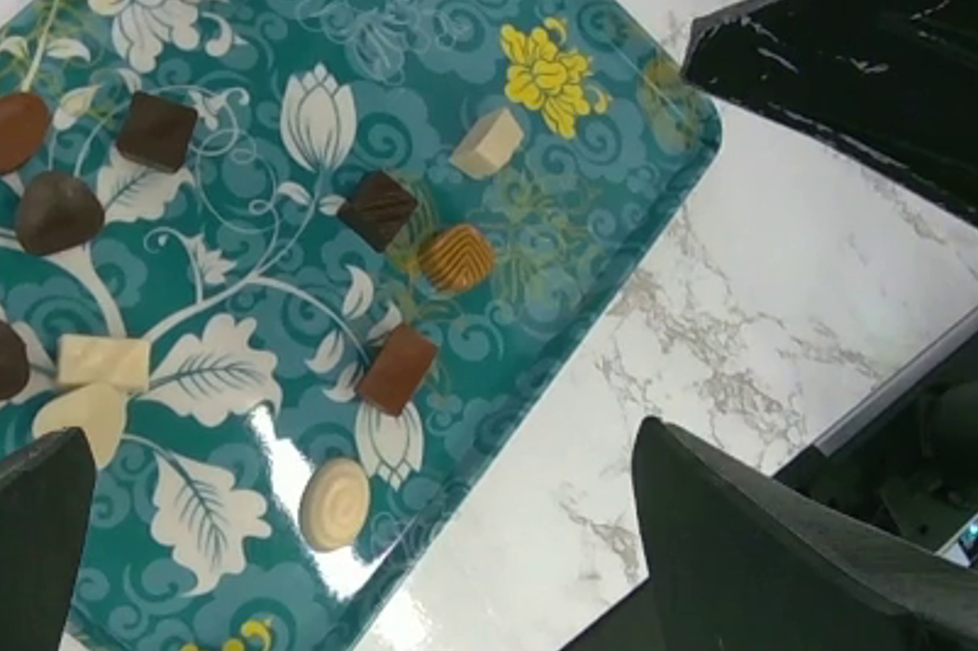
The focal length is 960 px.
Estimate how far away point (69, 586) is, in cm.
13.9
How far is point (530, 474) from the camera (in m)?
0.431
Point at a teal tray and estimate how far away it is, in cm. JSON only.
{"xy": [410, 6], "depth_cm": 44.5}
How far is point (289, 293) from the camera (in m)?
0.404
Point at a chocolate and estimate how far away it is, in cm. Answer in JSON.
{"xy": [57, 208], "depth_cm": 36.0}
